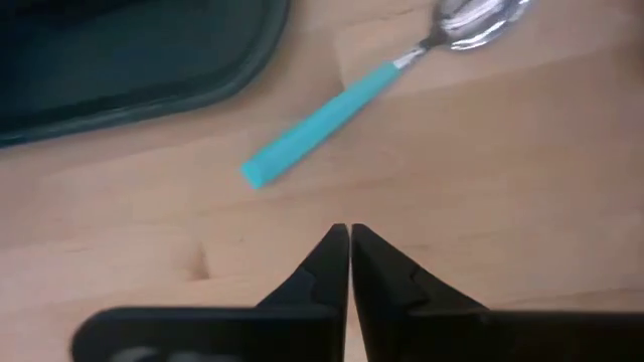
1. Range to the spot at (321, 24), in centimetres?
Around 18.6 centimetres.
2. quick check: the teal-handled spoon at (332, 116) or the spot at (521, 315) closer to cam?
The spot at (521, 315).
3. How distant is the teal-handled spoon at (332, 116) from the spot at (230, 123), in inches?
Around 2.6 inches.
